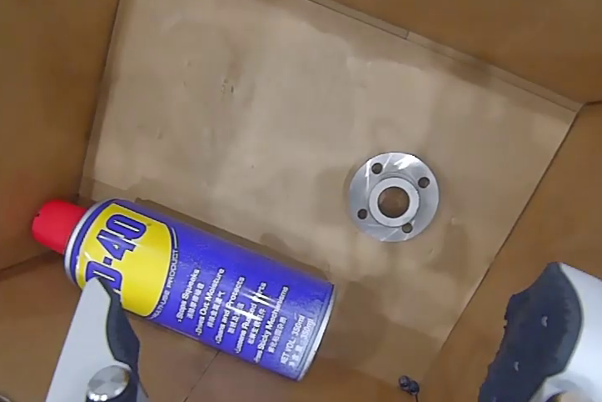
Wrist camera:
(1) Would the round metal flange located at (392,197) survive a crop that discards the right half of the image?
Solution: No
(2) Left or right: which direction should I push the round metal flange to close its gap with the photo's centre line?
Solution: Left
